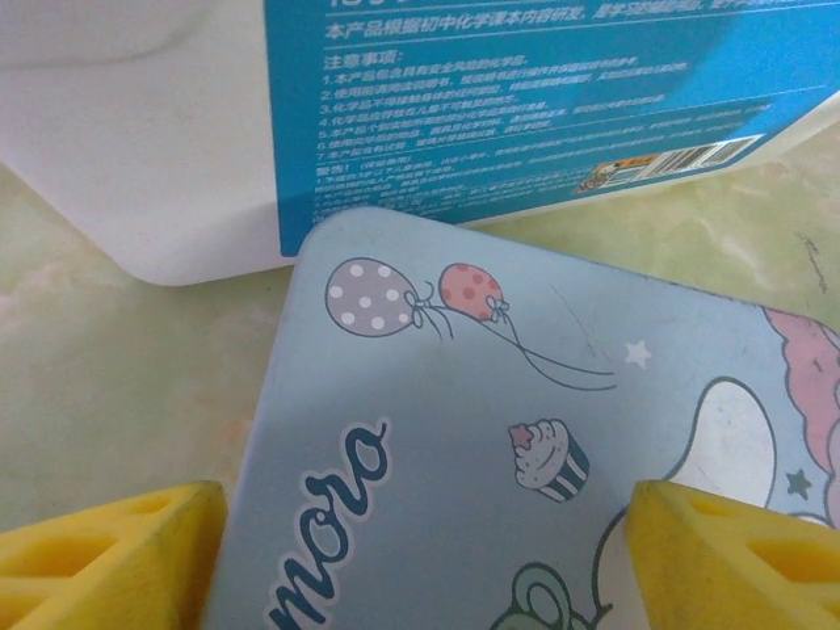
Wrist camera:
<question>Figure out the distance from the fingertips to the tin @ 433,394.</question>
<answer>Something like 15 mm.</answer>
